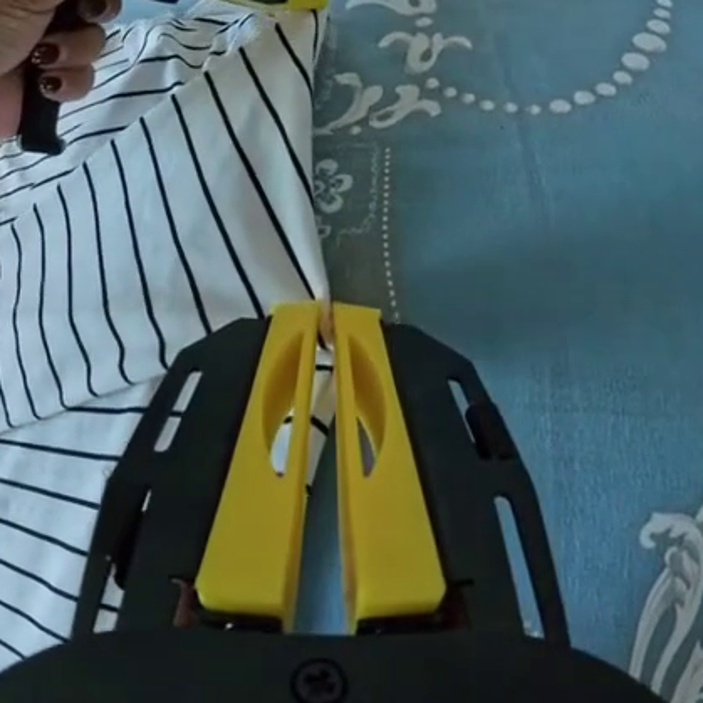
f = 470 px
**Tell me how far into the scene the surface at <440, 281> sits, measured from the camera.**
0.209 metres

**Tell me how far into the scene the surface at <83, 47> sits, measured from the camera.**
0.172 metres

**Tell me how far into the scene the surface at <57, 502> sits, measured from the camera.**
0.219 metres

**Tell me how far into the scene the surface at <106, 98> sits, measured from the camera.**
0.322 metres

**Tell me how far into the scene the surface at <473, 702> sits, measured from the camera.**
0.046 metres

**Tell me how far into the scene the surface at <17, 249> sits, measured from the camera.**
0.296 metres

